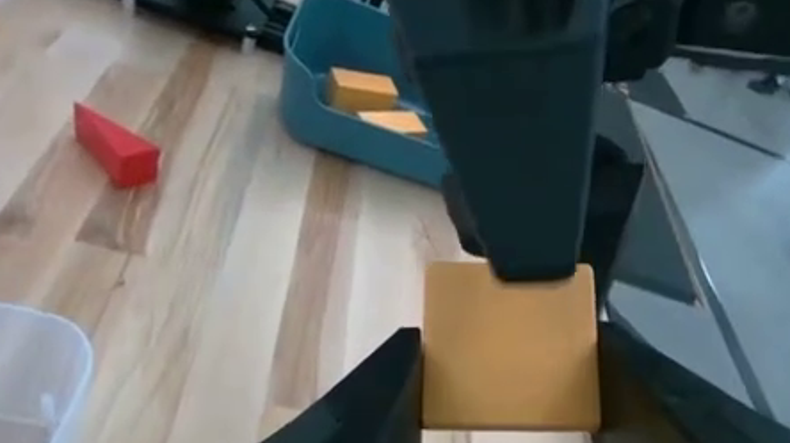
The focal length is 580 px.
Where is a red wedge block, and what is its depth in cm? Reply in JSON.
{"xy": [125, 153], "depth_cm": 37.8}
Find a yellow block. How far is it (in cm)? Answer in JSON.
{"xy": [363, 91], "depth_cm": 53.2}
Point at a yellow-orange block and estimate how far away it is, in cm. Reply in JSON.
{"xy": [399, 120], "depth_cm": 52.5}
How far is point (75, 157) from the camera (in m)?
0.40
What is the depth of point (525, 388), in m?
0.10
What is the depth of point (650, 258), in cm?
228.8
